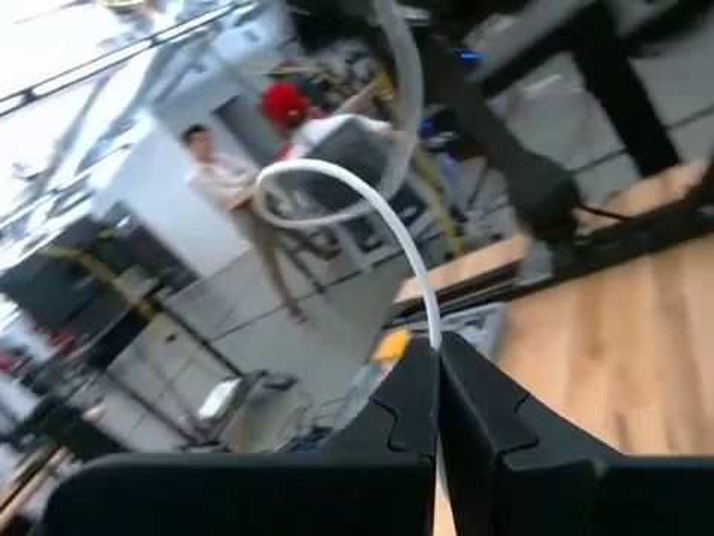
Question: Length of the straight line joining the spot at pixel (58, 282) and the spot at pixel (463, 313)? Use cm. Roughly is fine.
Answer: ~246 cm

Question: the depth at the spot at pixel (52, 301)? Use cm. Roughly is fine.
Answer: ~252 cm

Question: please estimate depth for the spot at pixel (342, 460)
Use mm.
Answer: ~35 mm

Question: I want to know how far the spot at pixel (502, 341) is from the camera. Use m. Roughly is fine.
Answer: ~0.66 m

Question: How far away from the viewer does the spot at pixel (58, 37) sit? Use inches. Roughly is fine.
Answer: ~140 in

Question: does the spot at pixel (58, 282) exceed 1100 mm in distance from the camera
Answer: yes

